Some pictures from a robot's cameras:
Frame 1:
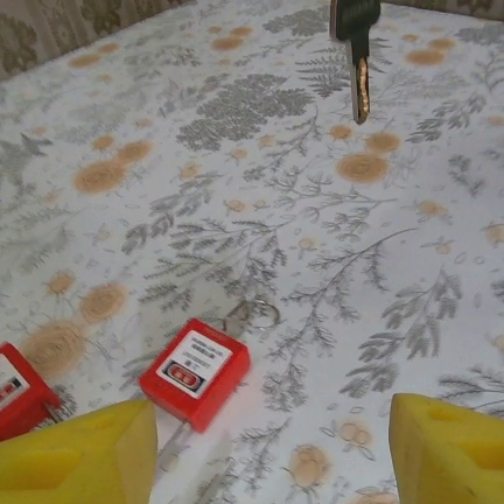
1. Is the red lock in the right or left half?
Left.
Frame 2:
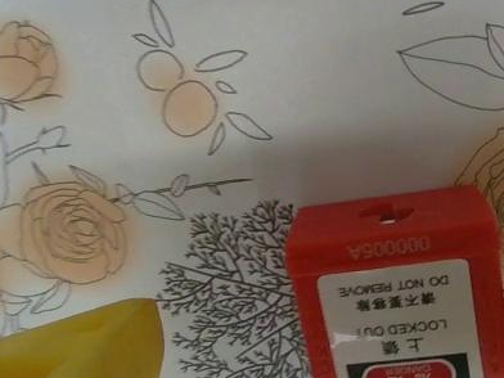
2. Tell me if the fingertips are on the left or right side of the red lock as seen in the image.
Left.
